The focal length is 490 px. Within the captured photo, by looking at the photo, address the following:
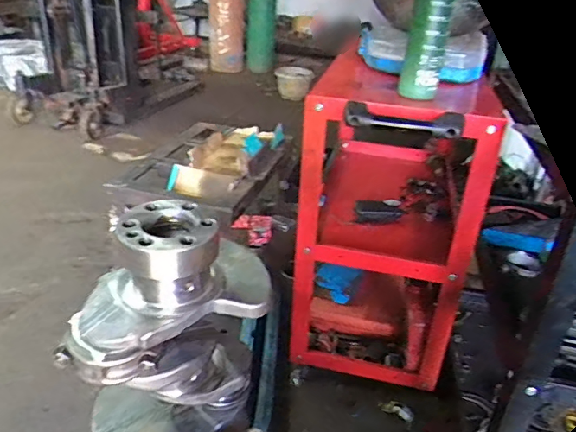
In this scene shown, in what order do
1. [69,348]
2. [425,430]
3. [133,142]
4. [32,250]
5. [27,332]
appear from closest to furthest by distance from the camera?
[69,348]
[425,430]
[27,332]
[32,250]
[133,142]

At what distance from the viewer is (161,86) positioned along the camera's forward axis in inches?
110.80

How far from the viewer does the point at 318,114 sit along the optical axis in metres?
0.886

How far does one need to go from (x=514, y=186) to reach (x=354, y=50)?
1.240 metres

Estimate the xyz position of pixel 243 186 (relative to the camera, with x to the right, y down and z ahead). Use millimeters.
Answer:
(-127, -85, 1398)

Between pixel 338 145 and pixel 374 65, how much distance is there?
45.6 cm

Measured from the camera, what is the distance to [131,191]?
134.2cm

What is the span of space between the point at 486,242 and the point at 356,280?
0.322 m

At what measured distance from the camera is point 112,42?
252.3cm

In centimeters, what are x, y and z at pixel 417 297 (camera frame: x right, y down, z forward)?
(31.1, 19.7, 118.0)

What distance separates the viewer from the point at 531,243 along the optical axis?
3.394 ft

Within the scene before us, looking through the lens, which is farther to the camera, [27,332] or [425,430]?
[27,332]

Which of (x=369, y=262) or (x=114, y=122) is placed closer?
(x=369, y=262)

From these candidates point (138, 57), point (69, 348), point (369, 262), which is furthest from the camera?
point (138, 57)

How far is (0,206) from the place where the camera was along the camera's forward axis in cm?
175.9

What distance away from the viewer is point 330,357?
1170 millimetres

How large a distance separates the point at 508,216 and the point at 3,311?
4.590 feet

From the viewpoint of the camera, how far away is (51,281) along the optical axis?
1.444 m

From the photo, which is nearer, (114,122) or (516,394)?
(516,394)

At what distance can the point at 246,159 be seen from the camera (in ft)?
4.846

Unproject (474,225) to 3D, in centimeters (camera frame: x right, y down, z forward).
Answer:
(40.4, 2.2, 106.2)

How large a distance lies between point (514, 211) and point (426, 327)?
44.8 cm

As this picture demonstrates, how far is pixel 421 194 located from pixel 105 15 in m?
1.886
